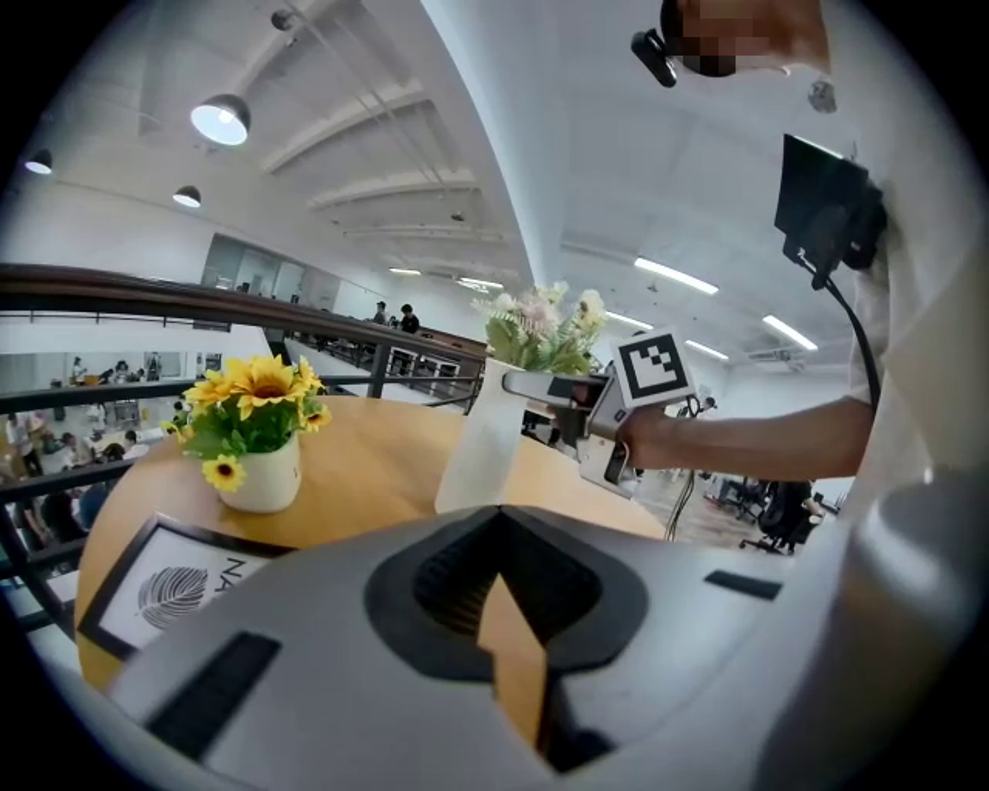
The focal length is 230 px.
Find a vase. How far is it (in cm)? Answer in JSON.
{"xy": [475, 476], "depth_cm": 26.6}
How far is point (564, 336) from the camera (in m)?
0.280
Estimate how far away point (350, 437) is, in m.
0.403
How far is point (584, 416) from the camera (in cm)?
26.2
